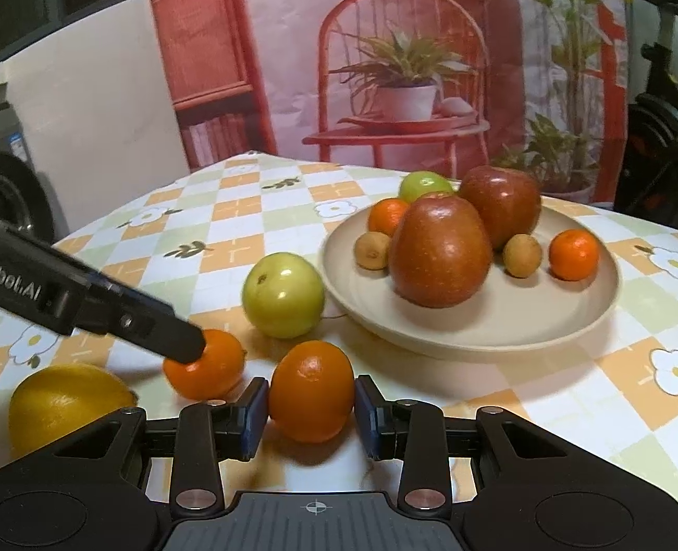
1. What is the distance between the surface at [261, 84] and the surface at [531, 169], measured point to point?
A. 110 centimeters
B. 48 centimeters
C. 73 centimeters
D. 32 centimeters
C
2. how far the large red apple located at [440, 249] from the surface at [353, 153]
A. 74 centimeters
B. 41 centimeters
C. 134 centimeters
A
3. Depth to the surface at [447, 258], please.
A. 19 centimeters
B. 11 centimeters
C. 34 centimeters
A
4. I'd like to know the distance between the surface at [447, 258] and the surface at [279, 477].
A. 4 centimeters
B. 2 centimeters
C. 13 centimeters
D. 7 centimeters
C
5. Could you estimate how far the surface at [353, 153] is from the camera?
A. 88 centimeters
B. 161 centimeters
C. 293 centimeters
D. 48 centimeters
A
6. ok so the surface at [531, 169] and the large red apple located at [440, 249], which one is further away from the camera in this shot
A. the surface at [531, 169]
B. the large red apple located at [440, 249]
A
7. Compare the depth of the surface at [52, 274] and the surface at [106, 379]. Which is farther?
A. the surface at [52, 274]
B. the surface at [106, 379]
B
